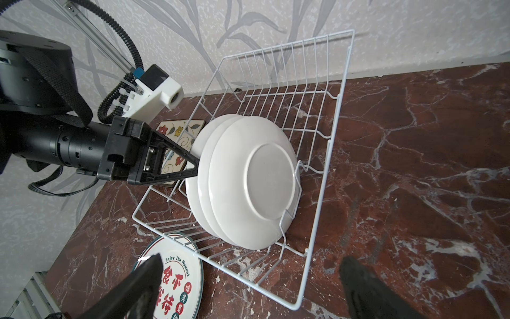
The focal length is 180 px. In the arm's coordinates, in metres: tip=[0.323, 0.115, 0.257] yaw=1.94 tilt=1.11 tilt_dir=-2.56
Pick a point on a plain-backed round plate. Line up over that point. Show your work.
Plain-backed round plate: at (192, 191)
Where the gripper would land: (310, 281)
Gap right in the picture ≈ -0.122 m
Gap up in the picture ≈ 0.101 m
Picture right, in the arm's axes = (cos(yaw), sin(yaw)) = (cos(1.94), sin(1.94)) = (-0.361, 0.933)
Picture up, in the arm's axes = (-sin(yaw), cos(yaw)) = (-0.933, -0.361)
Move = gap right × picture right + gap up × picture up = -0.122 × (-0.361, 0.933) + 0.101 × (-0.933, -0.361) = (-0.050, -0.150) m
Goal = tip + move = (0.323, 0.115) + (-0.050, -0.150) = (0.273, -0.035) m
Length of the move = √((-0.050)² + (-0.150)²) = 0.158 m
Lined up before the move (within 0.02 m)? 0.158 ≥ 0.02, so no
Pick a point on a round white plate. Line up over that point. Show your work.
Round white plate: at (254, 185)
Where the gripper would land: (310, 281)
Gap right in the picture ≈ -0.039 m
Gap up in the picture ≈ 0.104 m
Picture right, in the arm's axes = (cos(yaw), sin(yaw)) = (cos(1.94), sin(1.94)) = (-0.361, 0.933)
Picture up, in the arm's axes = (-sin(yaw), cos(yaw)) = (-0.933, -0.361)
Move = gap right × picture right + gap up × picture up = -0.039 × (-0.361, 0.933) + 0.104 × (-0.933, -0.361) = (-0.083, -0.074) m
Goal = tip + move = (0.323, 0.115) + (-0.083, -0.074) = (0.240, 0.041) m
Length of the move = √((-0.083)² + (-0.074)²) = 0.111 m
Lined up before the move (within 0.02 m)? 0.111 ≥ 0.02, so no
